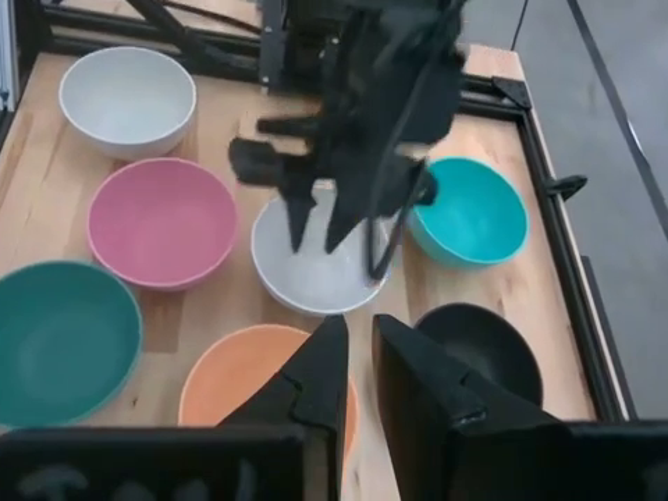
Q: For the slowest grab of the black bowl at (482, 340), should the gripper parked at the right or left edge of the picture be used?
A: left
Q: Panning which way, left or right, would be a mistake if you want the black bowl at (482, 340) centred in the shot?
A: left
